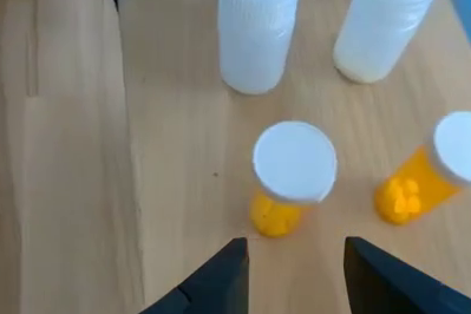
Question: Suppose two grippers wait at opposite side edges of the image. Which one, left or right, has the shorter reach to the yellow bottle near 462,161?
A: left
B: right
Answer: B

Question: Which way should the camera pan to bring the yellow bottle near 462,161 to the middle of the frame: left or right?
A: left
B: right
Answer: B

